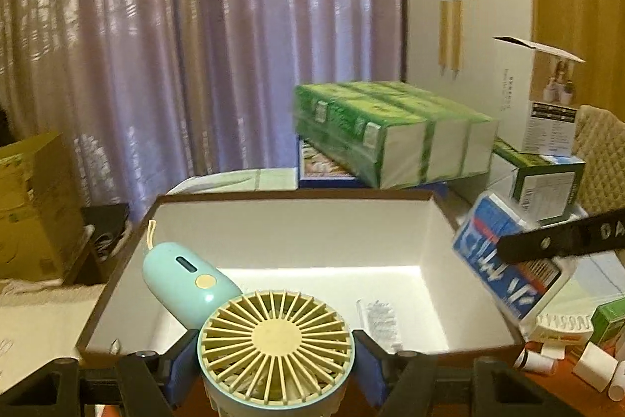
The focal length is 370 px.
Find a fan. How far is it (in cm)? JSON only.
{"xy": [276, 353], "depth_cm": 12.9}
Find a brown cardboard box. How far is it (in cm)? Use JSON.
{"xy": [13, 216], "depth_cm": 87.3}
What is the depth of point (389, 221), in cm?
44.8
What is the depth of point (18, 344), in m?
0.735
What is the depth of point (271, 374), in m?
0.123
